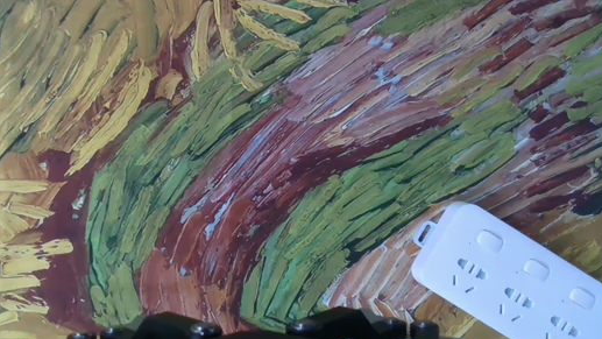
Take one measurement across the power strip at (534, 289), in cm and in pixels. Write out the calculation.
Actual span ≈ 7.1 cm
Edges: (506, 335), (556, 255)
Span in the image = sqrt((556 - 506)^2 + (335 - 255)^2) = 94 px
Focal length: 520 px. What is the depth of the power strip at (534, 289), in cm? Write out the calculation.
Depth = focal length * actual span / span in the image = 520 * 7.1 / 94 = 39.3 cm
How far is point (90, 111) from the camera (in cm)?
42.2
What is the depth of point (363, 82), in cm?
42.5
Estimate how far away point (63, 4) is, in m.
0.423
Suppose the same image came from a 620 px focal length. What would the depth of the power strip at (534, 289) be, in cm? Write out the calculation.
Depth = focal length * actual span / span in the image = 620 * 7.1 / 94 = 46.8 cm
